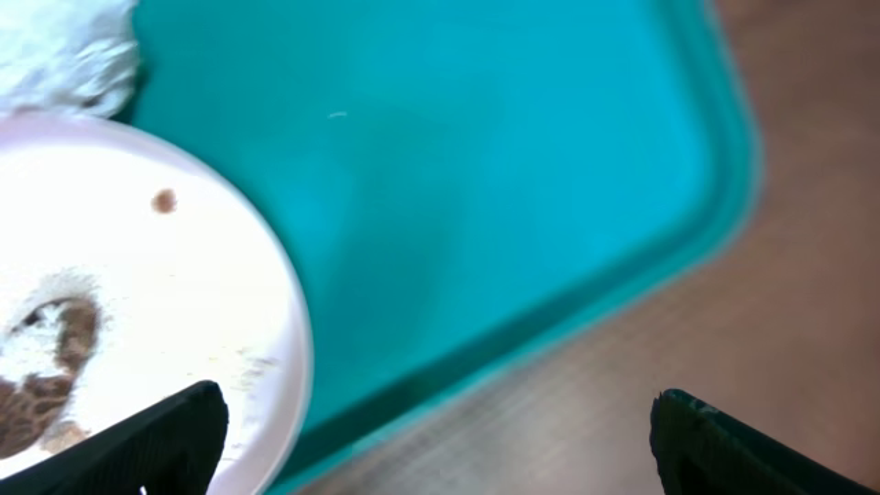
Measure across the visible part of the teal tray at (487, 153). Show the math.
Actual size ≈ 22.2 cm
Edge pixels: (270, 224), (724, 48)
Apparent size = √((724 − 270)² + (224 − 48)²) = 487 px
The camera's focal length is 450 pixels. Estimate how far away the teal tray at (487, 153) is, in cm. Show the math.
Depth = focal length × actual size / apparent size = 450 × 22.2 / 487 = 20.5 cm
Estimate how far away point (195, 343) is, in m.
0.189
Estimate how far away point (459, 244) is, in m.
0.209
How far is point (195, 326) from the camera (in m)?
0.188
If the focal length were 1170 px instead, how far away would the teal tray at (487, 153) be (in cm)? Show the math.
Depth = focal length × actual size / apparent size = 1170 × 22.2 / 487 = 53.3 cm
